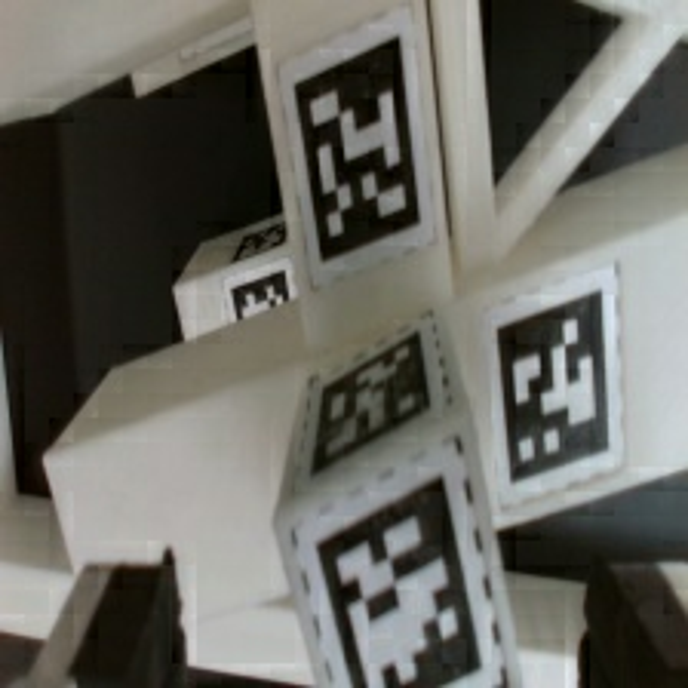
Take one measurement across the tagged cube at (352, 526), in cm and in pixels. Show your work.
True size ≈ 3.0 cm
Edge pixels: (282, 542), (483, 498)
Size in the image = √((483 - 282)² + (542 - 498)²) = 206 px
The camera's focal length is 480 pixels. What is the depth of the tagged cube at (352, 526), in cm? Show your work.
Distance from the camera = focal length × true size / size in the image = 480 × 3.0 / 206 = 7.0 cm
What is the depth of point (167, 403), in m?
0.10
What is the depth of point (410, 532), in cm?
7.2
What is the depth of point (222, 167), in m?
0.19
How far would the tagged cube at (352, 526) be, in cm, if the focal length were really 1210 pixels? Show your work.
Distance from the camera = focal length × true size / size in the image = 1210 × 3.0 / 206 = 17.6 cm
